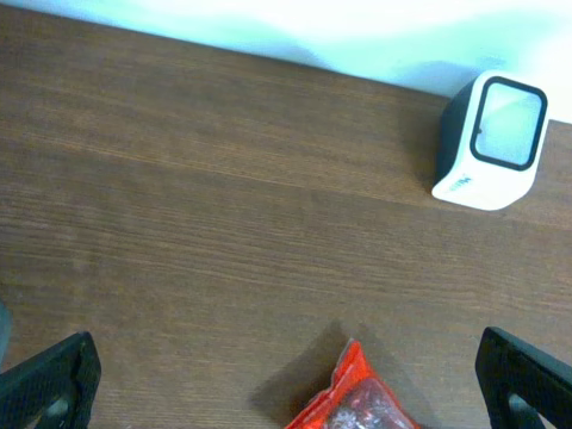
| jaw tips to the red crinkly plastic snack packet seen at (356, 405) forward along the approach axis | 6.0 inches |
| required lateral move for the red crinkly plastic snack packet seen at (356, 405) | Right |
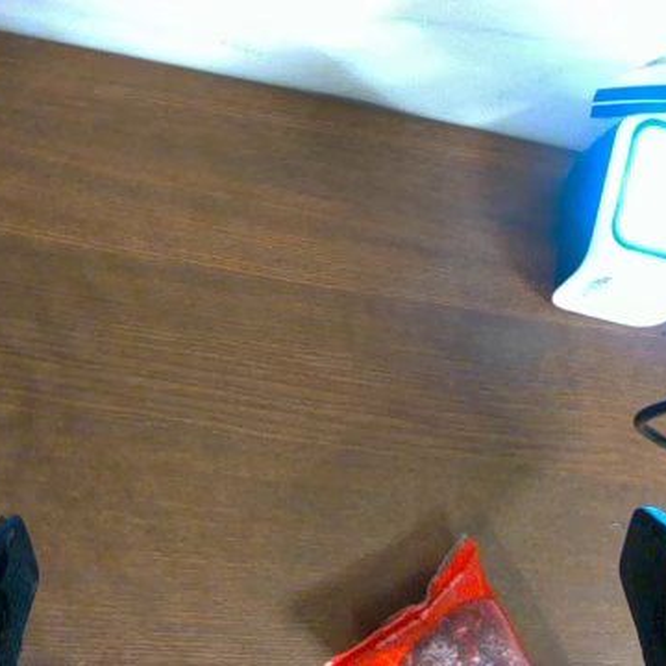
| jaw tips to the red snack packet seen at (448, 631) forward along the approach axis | 6.1 inches |
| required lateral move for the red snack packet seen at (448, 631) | Right |
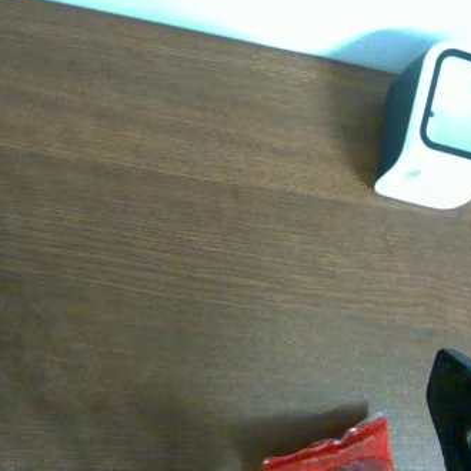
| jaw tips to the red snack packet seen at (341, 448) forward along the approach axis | 6.9 inches |
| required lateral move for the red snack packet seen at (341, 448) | Right |
